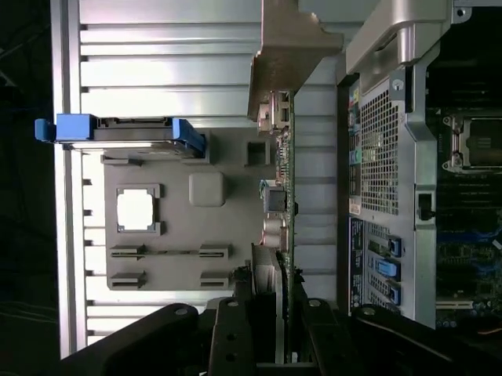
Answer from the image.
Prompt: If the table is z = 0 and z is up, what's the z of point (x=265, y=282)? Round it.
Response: roughly 26 centimetres

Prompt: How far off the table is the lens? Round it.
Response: roughly 39 centimetres

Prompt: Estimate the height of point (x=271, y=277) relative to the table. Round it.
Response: roughly 26 centimetres

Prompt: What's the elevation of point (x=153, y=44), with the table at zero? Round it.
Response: roughly 0 centimetres

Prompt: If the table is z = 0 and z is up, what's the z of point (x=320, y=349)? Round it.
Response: roughly 31 centimetres

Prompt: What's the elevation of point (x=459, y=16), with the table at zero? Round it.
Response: roughly 15 centimetres

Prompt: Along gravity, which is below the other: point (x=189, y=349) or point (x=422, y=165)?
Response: point (x=422, y=165)

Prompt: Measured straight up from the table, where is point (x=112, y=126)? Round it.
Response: roughly 15 centimetres

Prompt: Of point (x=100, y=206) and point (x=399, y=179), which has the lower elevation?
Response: point (x=100, y=206)

